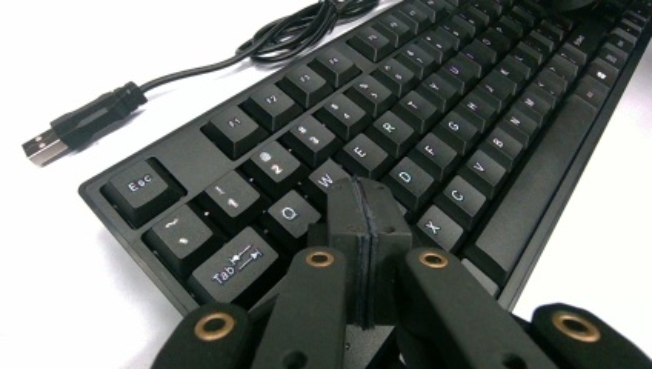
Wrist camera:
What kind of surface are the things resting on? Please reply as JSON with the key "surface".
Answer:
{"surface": "plain white surface"}
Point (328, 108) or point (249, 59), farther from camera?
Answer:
Point (249, 59), it's more distant.
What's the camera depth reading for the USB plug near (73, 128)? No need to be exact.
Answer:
Estimated at 0.13 m.
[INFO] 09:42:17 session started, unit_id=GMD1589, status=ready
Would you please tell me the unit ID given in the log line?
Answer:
The unit ID in the log line is GMD1589.
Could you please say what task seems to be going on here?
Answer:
The gripper seems to be reaching down to press a key or touch the keyboard.
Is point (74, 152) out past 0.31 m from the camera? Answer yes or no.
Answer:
No
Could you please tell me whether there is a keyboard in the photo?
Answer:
Yes, there is a black keyboard in the photo.
